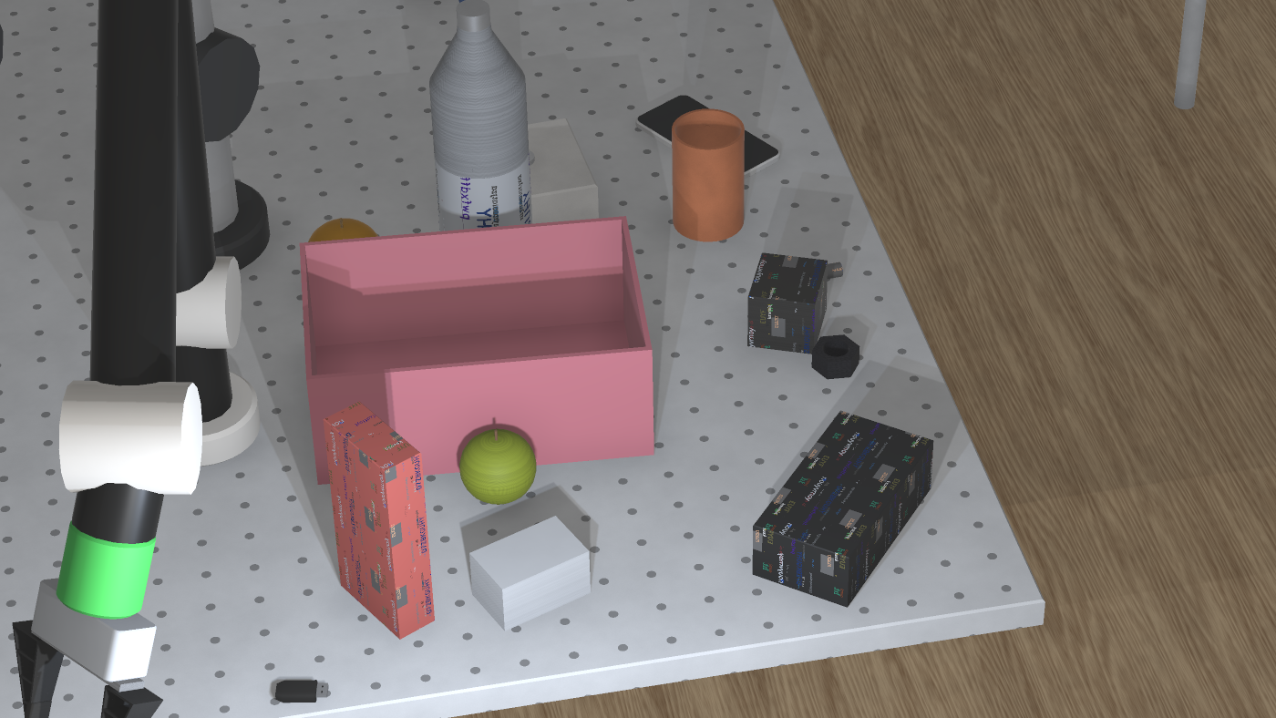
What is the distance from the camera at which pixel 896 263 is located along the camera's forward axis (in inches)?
154.88

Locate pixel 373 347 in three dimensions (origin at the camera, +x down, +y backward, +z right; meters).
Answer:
(-0.011, -2.835, -0.247)

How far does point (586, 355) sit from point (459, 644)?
28.3 centimetres

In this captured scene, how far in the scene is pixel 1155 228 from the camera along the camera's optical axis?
398.5 cm

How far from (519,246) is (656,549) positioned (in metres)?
0.346

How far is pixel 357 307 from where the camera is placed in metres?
2.815

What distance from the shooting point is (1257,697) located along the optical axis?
10.850 ft

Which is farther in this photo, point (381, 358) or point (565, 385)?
point (381, 358)

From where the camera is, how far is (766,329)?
9.228 feet

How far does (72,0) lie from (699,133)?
0.794 metres

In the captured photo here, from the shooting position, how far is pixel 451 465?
8.829 feet

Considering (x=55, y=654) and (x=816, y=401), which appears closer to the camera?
(x=55, y=654)

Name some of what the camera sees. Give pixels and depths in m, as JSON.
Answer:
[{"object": "plug", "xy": [301, 691], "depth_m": 2.471}, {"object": "block", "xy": [529, 573], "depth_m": 2.522}]

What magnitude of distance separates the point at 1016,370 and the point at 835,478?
120.5cm

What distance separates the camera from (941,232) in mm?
3985

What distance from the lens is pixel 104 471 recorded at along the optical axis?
2.149 m

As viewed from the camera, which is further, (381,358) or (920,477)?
(381,358)

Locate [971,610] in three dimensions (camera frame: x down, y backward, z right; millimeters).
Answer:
(211, -2547, 280)
